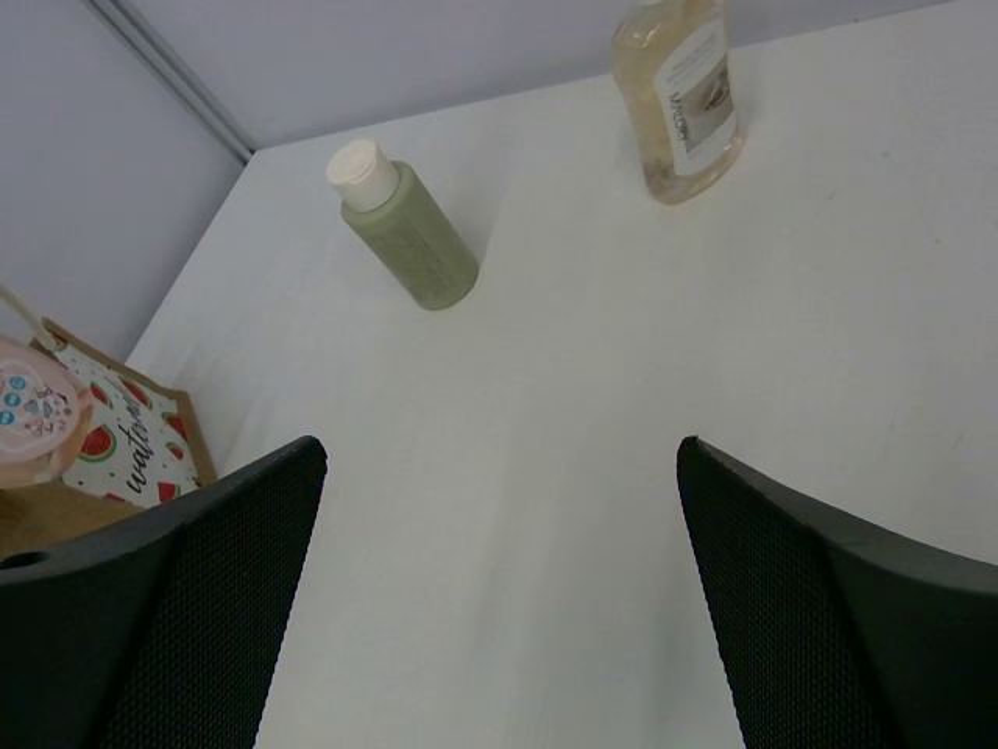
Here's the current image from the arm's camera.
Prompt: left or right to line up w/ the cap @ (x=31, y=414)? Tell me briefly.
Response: For the cap @ (x=31, y=414), it's left.

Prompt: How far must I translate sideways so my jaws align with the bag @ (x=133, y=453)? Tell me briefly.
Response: Something like 11.4 inches left.

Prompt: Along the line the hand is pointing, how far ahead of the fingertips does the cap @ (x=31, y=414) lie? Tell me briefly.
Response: 5.9 inches from the fingertips.

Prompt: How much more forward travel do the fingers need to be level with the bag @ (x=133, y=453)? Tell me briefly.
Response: Around 6.7 inches forward.

